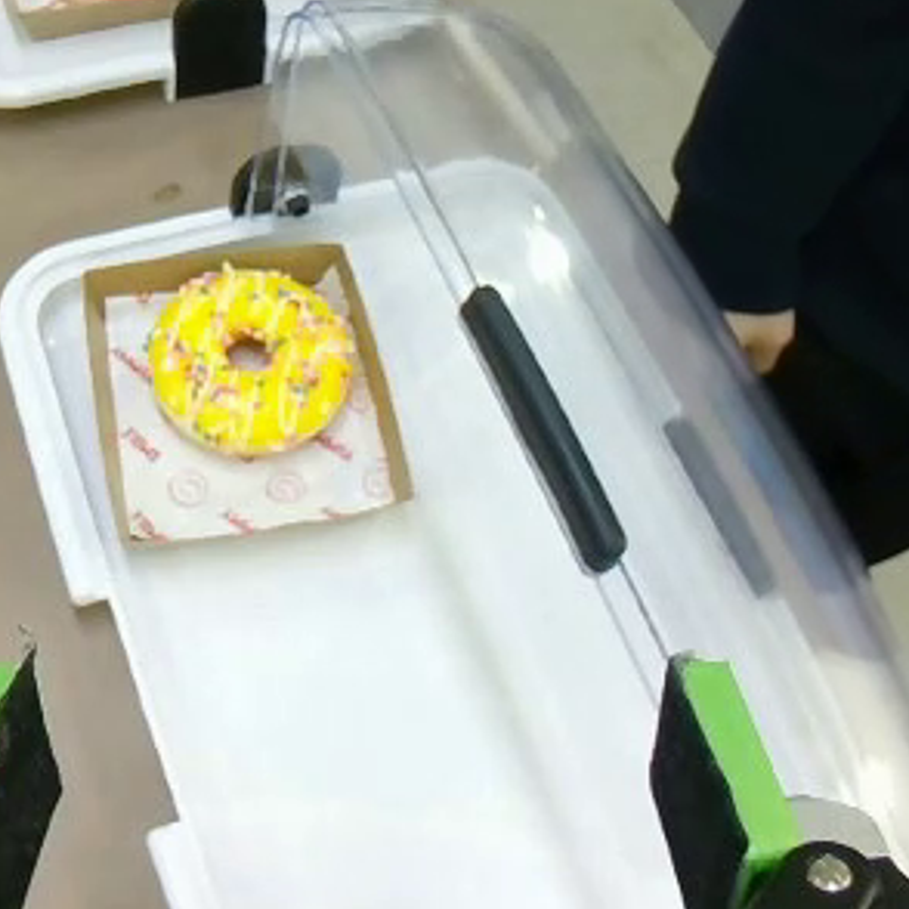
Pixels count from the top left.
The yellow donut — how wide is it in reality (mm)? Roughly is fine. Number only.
93

